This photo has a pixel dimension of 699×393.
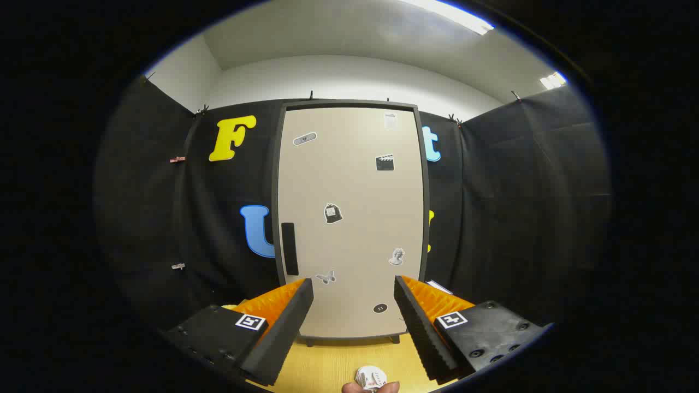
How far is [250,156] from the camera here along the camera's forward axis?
78.0 centimetres

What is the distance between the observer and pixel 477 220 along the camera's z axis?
0.89m

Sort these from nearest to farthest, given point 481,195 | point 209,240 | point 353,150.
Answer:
point 353,150 → point 209,240 → point 481,195

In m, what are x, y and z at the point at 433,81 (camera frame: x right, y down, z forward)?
(0.687, -1.200, 1.063)

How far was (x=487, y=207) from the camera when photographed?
81.8 centimetres

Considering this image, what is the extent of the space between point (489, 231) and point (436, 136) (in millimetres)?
755

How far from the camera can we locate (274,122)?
80.6 centimetres

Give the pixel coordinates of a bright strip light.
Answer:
(448, 13)

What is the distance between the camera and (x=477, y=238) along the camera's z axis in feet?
2.87

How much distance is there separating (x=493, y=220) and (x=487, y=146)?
0.49 m

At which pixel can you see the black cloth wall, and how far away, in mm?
(491, 207), 790 mm

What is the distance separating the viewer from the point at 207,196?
714 mm

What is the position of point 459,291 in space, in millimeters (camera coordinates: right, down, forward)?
(712, 677, 910)

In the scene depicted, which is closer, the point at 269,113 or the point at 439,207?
the point at 269,113

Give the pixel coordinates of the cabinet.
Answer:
(350, 218)

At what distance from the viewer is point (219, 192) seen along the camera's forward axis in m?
0.74

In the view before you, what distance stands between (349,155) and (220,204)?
30.63 inches

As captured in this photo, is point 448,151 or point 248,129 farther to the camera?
point 448,151

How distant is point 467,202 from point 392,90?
3.296 feet

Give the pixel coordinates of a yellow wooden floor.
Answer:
[338,362]

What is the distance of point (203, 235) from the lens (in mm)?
690
